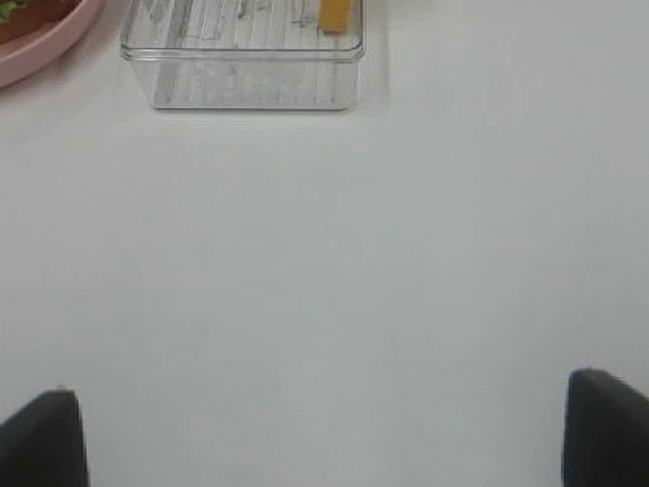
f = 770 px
Out of the spot at column 436, row 408 and the spot at column 638, row 450, which one is the farther away?
=> The spot at column 436, row 408.
Is the spot at column 316, row 444 further away from the camera than the spot at column 482, row 232? Yes or no?
=> No.
Estimate the true distance between the spot at column 90, row 356 and the spot at column 436, row 408.
=> About 16.1 centimeters.
Estimate how far the spot at column 316, row 444 lies from the spot at column 108, row 458 in the physical scene.
=> About 8.9 centimeters.
Range to the spot at column 417, row 220?
=> About 40.1 centimeters.
What distance is there between the spot at column 417, row 220 and the spot at column 638, row 450?
=> About 30.6 centimeters.
Give the depth of the spot at column 90, row 356 relative to the camera.
=> About 36.0 centimeters.
